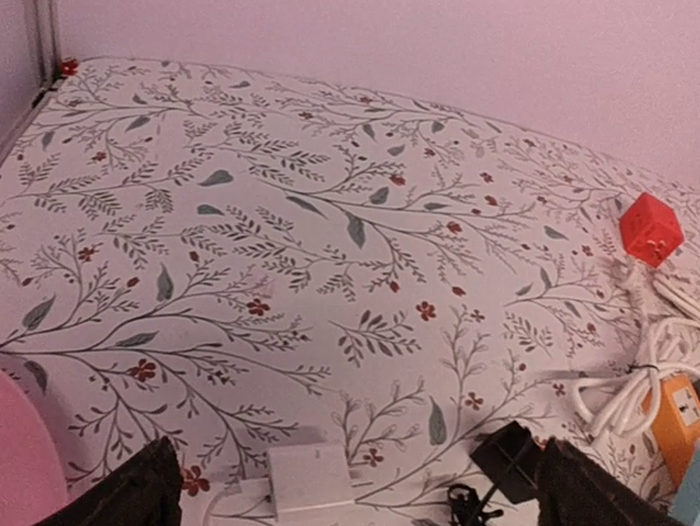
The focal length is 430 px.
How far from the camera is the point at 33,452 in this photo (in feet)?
0.593

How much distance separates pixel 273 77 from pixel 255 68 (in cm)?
2.7

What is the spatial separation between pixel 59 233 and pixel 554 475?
34.9 cm

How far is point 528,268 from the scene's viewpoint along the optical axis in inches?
15.49

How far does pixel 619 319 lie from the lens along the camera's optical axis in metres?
0.383

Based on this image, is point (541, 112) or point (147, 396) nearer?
point (147, 396)

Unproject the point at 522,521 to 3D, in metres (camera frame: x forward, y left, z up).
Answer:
(0.241, -0.114, -0.174)

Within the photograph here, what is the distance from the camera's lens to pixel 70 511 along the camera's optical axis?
59 millimetres

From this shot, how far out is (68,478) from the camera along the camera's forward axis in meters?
0.193

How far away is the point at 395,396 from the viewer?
281 mm

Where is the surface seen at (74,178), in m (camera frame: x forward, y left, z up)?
(0.323, 0.241, 0.072)

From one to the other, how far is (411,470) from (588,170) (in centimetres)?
51.1

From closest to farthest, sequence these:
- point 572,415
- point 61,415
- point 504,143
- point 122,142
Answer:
point 61,415 → point 572,415 → point 122,142 → point 504,143

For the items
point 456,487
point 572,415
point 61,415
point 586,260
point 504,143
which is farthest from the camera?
point 504,143

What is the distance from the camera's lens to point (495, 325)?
1.113 feet

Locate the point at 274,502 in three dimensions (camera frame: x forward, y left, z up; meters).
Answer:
(0.203, 0.040, -0.126)

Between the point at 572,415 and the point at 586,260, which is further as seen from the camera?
the point at 586,260

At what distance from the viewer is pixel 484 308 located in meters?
0.348

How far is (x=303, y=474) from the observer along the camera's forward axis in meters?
0.211

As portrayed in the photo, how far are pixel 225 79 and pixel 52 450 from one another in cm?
42.7

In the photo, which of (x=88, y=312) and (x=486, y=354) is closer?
(x=88, y=312)

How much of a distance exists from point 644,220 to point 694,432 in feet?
0.844

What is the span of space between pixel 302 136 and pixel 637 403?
0.402 m
